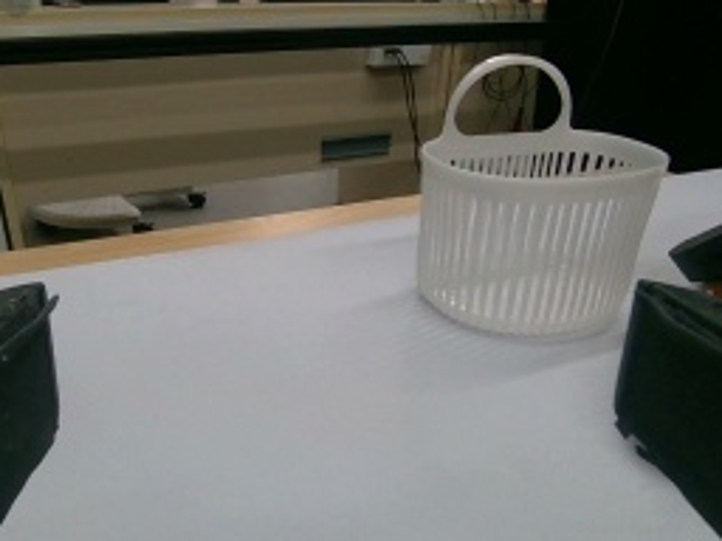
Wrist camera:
**Question:** What's the distance between the surface at [86, 435] and the surface at [66, 393]? (Unit: millimetres) Just the number.
**Answer:** 36

**Question:** Give the depth of the surface at [297, 238] relative to the camera. (Unit: millimetres) Just the number.
**Answer:** 479

**Question:** How much farther from the camera is the surface at [322, 162] than the surface at [86, 435]? (Unit: millimetres) Just the number.
**Answer:** 1394

